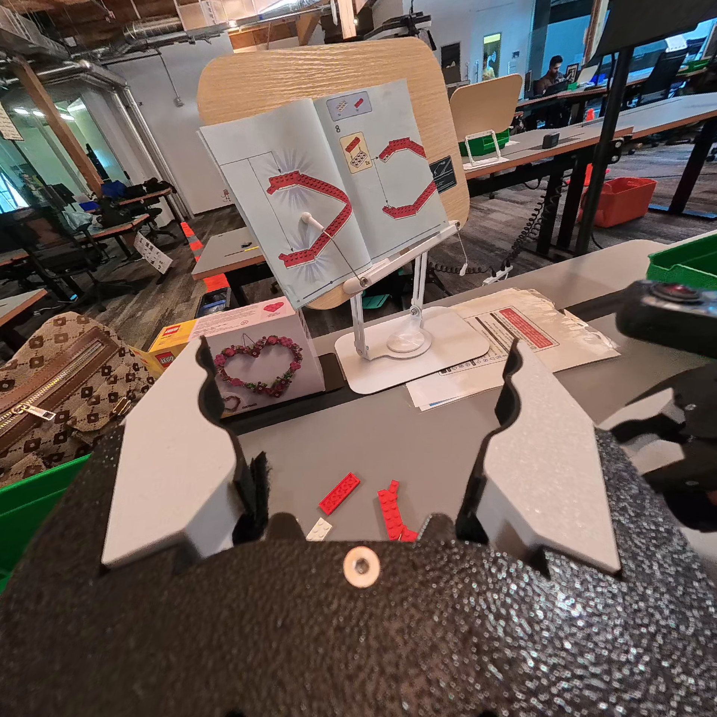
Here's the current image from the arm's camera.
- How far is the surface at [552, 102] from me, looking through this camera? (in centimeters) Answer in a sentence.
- The camera is 476.0 centimeters from the surface at [552, 102].
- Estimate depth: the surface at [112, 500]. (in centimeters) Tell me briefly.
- Maybe 6.3 centimeters.
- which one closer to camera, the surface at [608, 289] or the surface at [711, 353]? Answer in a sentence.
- The surface at [711, 353] is nearer.
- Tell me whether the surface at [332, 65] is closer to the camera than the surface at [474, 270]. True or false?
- True
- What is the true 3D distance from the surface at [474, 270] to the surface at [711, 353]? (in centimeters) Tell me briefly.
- Approximately 235.0 centimeters.
